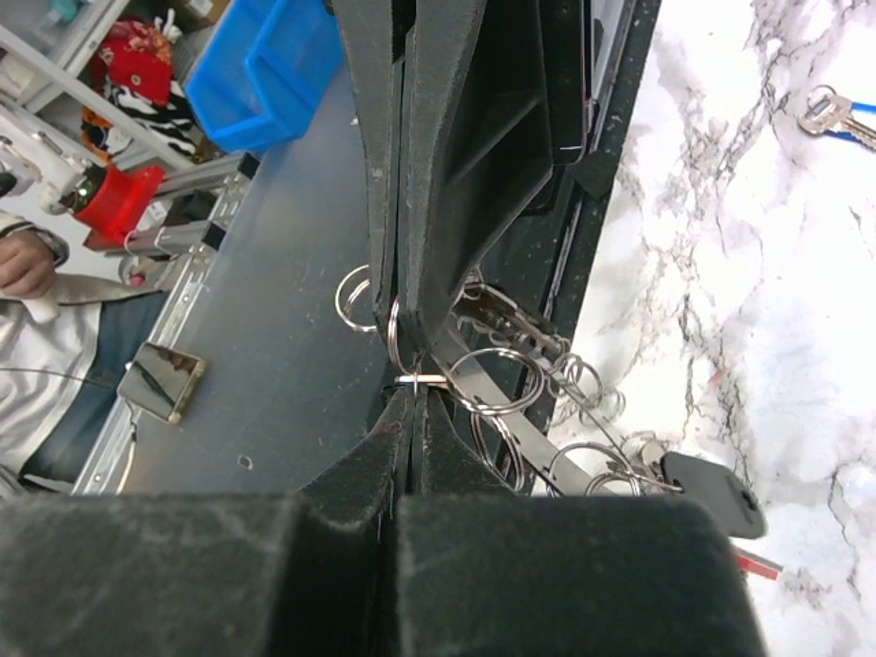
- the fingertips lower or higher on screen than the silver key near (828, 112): lower
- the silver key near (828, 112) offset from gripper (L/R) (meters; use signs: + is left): -0.238
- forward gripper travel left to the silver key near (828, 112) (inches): 8.7
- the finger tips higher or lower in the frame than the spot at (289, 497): higher
